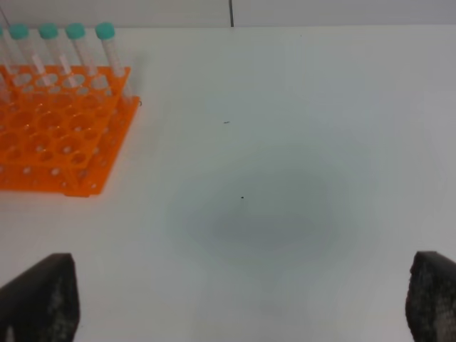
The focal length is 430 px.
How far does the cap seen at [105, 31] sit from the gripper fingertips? 44.2 centimetres
